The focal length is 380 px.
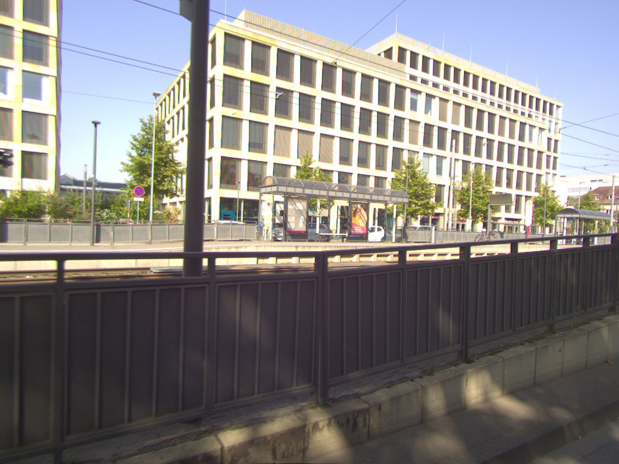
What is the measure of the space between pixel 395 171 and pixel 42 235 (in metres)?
33.3

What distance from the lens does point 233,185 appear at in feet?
121

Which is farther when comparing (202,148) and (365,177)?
(365,177)

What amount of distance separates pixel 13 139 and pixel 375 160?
38.1m

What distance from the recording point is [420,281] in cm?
293

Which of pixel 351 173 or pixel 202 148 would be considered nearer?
pixel 202 148

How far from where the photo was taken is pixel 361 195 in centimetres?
1987

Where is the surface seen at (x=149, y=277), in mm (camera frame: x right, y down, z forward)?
(-4030, 1088, 9451)

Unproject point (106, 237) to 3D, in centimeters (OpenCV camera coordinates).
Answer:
(-815, 22, 1501)

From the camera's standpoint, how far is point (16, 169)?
118 feet

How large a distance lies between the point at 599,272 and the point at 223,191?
111 feet

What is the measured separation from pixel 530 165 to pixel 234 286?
7098cm

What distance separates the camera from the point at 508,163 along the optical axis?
61179mm

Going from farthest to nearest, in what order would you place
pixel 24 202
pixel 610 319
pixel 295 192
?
pixel 24 202
pixel 295 192
pixel 610 319

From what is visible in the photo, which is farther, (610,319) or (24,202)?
(24,202)

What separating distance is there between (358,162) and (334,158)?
12.7ft

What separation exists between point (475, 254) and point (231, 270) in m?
21.0

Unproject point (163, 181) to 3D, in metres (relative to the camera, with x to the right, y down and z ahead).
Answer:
(-9.98, -3.28, 25.72)

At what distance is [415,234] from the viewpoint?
24727 millimetres

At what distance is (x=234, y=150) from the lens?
36.5 meters

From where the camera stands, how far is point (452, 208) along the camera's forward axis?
146 feet

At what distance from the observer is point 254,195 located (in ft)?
125

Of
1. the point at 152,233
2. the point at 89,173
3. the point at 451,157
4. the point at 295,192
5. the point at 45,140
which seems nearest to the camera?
the point at 89,173
